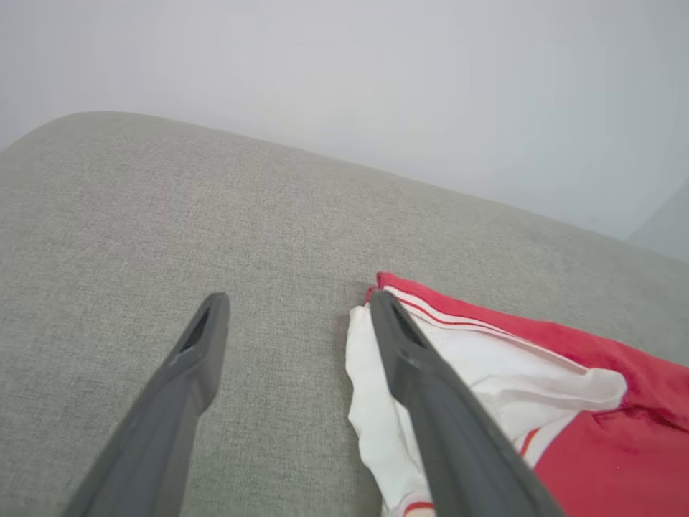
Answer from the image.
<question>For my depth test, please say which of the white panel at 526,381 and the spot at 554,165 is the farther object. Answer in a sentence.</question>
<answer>Of the white panel at 526,381 and the spot at 554,165, the one sitting further away is the spot at 554,165.</answer>
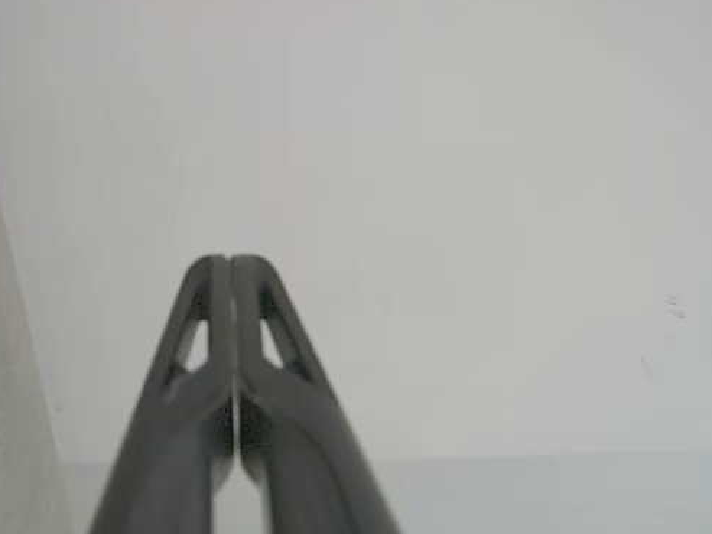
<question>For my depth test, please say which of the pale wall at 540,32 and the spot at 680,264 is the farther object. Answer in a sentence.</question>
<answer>Of the pale wall at 540,32 and the spot at 680,264, the one sitting further away is the spot at 680,264.</answer>
